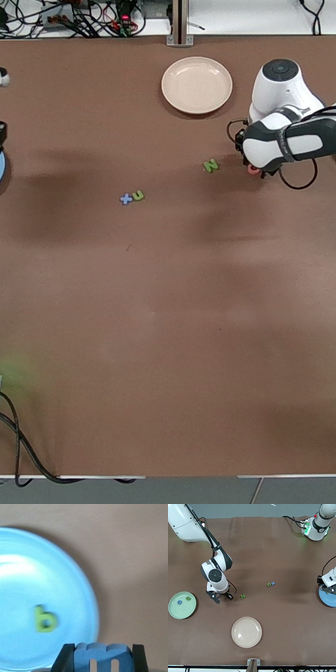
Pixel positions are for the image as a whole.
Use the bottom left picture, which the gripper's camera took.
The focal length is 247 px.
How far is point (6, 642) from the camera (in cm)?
29.7
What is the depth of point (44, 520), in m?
0.269
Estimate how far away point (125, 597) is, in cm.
29.0
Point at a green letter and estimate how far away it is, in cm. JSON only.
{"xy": [45, 617], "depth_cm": 28.4}
